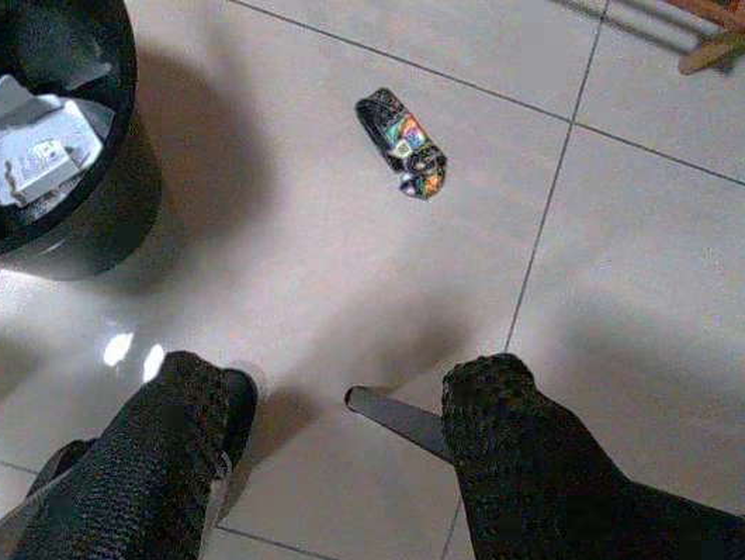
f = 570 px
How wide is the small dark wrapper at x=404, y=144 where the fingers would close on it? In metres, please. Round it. approx. 0.05m
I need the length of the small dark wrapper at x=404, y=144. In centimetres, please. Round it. approx. 13cm
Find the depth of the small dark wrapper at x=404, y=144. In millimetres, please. approx. 607mm
